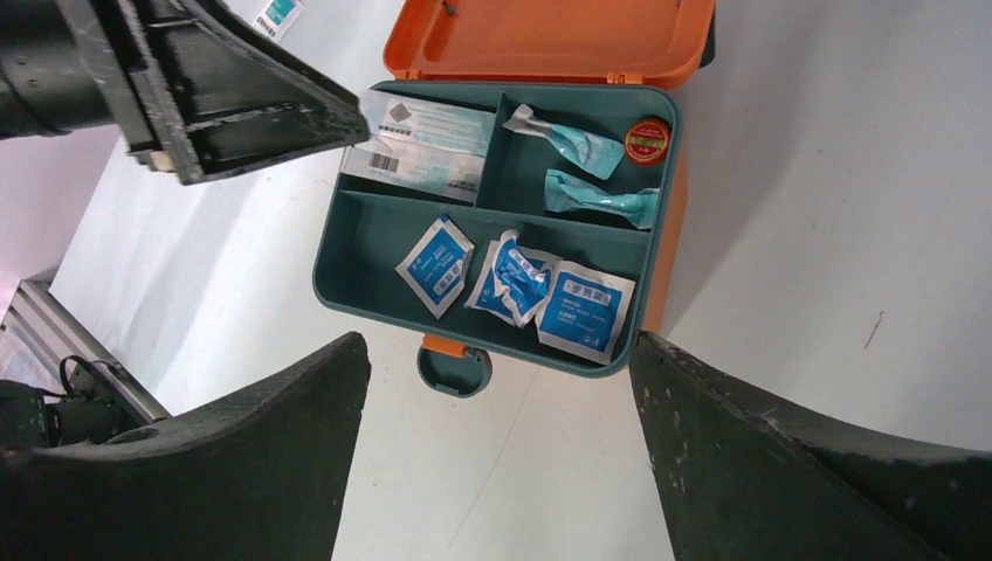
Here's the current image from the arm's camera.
To close the horizontal gap between the lid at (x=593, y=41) and the gripper by moving only the lid, should it be shifted left or right?
A: right
B: left
B

Coming at the lid from the side nearest the gripper: is that from the right or left in the image?
A: right
B: left
B

